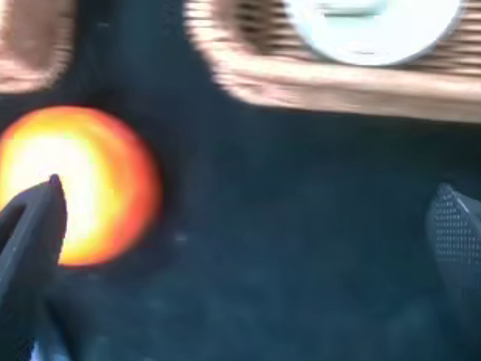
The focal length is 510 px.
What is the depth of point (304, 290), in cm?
26.0
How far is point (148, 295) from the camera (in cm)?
27.1
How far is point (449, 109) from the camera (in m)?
0.23
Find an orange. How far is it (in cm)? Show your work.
Pixel: (69, 141)
Edges: (9, 129), (143, 232)
Size in pixels = sqrt((143 - 9)^2 + (232 - 129)^2) = 169 px
Real size: about 7.6 cm
Distance from the camera = focal length * real size / size in pixels = 510 * 7.6 / 169 = 22.9 cm
